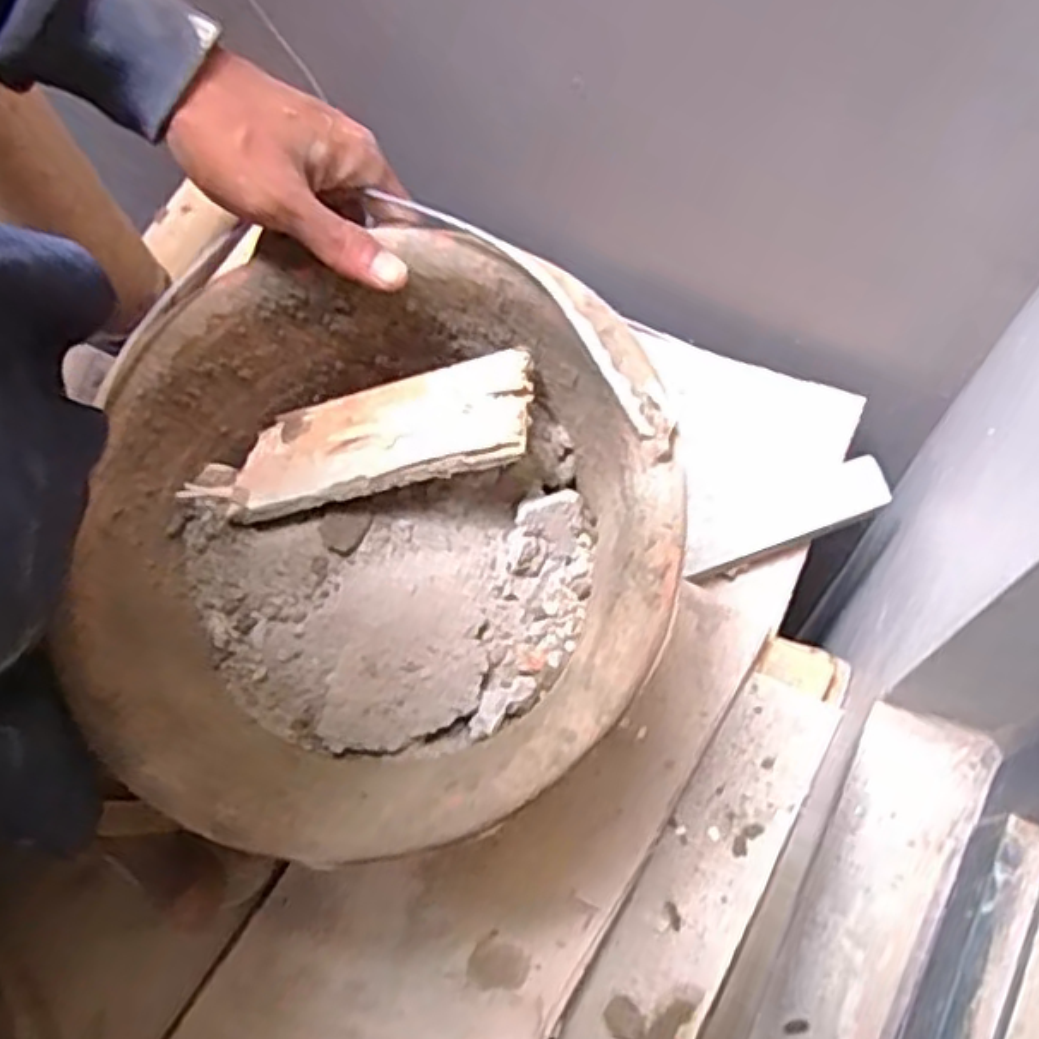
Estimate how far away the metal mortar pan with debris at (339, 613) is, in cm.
39.9
